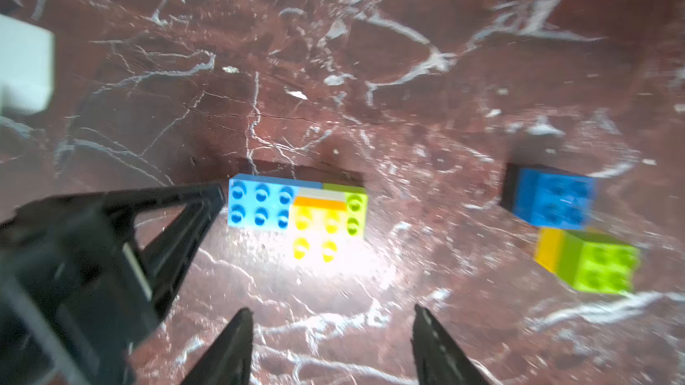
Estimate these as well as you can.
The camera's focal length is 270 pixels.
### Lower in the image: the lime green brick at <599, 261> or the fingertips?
The fingertips

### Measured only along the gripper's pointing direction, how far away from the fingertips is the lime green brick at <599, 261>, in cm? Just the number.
7

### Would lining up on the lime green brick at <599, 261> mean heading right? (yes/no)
Yes

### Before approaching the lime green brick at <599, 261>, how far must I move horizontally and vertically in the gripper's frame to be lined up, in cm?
right: 17, down: 4

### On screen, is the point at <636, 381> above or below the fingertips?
Below

